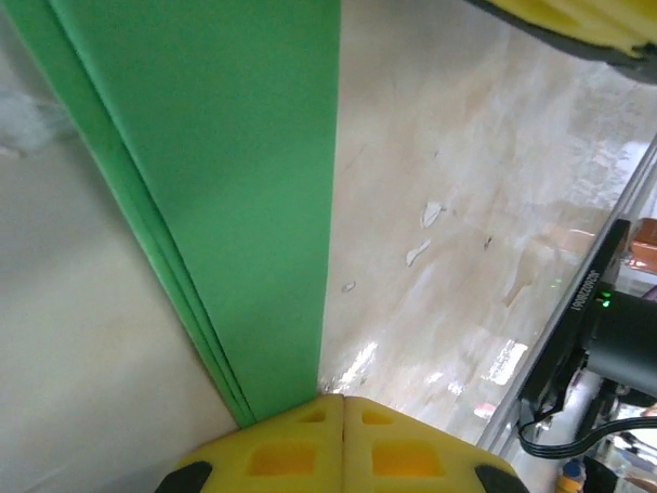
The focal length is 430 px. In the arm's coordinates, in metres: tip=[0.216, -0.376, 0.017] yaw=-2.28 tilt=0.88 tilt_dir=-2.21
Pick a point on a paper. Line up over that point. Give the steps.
Paper: at (217, 184)
Spot straight below the gripper: (331, 412)
Gap right in the image ≈ -0.026 m
Gap up in the image ≈ 0.056 m
Image right, in the arm's axes = (cos(yaw), sin(yaw)) = (cos(-2.28), sin(-2.28)) = (-0.651, -0.759)
Image up, in the arm's axes = (-sin(yaw), cos(yaw)) = (0.759, -0.651)
Move = gap right × image right + gap up × image up = -0.026 × (-0.651, -0.759) + 0.056 × (0.759, -0.651) = (0.059, -0.017) m
Goal = tip + move = (0.216, -0.376) + (0.059, -0.017) = (0.275, -0.393) m
Distance to move = √(0.059² + (-0.017)²) = 0.061 m
Lined up to begin with (within 0.02 m)? 0.061 ≥ 0.02, so no
